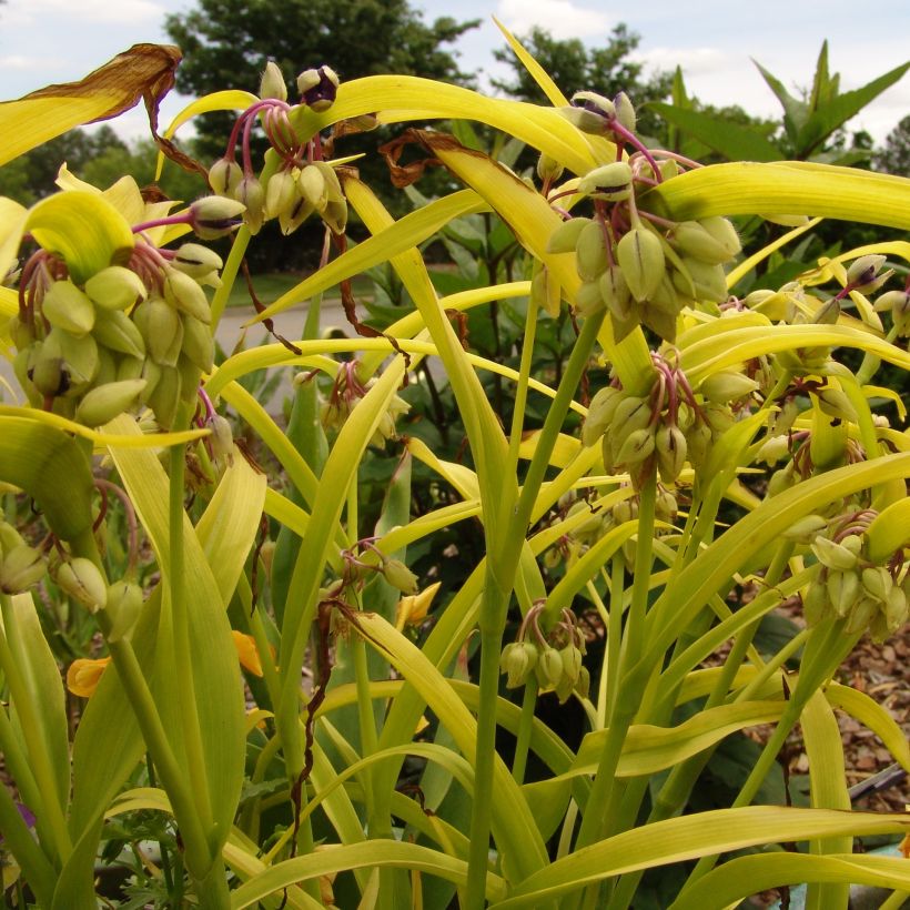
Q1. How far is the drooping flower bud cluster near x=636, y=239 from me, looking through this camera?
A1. 218 mm.

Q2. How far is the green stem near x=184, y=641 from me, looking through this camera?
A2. 265 mm.

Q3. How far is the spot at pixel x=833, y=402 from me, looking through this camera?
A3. 303 mm.

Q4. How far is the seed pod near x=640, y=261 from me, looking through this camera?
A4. 217 mm.

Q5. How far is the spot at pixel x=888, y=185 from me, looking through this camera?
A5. 220 mm.

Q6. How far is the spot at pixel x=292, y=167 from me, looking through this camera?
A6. 256 mm.

